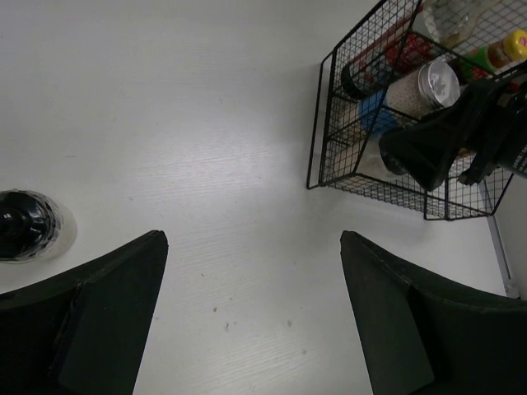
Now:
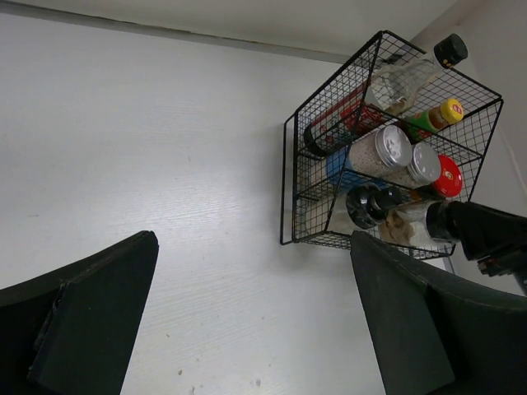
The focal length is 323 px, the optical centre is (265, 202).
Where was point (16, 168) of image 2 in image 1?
[50, 108]
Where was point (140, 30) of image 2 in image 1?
out of view
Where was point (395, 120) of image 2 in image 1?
[447, 54]
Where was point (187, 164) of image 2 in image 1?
[218, 105]
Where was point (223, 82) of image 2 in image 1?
[254, 16]
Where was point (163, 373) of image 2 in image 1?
[199, 309]
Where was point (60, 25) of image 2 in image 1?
out of view
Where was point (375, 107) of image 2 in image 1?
[425, 37]
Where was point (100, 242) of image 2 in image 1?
[135, 184]
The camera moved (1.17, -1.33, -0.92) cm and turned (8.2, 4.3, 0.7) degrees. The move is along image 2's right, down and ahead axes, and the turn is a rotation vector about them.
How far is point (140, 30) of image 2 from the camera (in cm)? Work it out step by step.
Same point in image 1: out of view, so can't triangulate
Depth by eye ≈ 49.7 cm
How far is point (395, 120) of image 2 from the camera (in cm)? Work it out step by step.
Same point in image 1: (447, 54)
Lens distortion: small
With the camera's turn undone = (447, 54) rotated by (-8.2, -4.3, -0.7) degrees = (407, 109)
Disparity in x = 407 − 395 = 12 px
Pixels from centre = 407 − 265 = 142 px
Depth = (focal length × move right − pixels from centre × move ahead) ÷ disparity = (323 × 1.17 − 142 × (-0.92)) ÷ 12 = (377.91 − (-130.64)) ÷ 12 = 508.55 ÷ 12 = 42.4 cm
